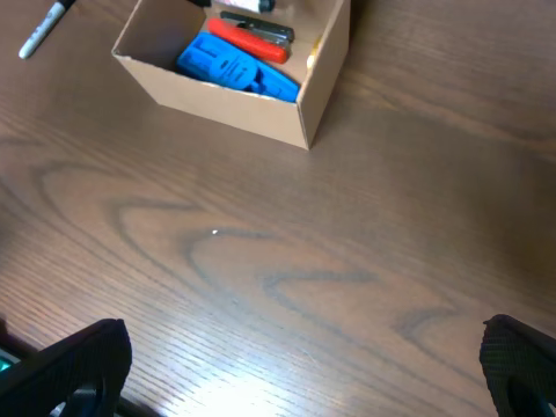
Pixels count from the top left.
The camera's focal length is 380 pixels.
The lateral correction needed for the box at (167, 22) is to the left.
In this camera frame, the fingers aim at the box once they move up.
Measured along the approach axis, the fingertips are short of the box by 38 centimeters.
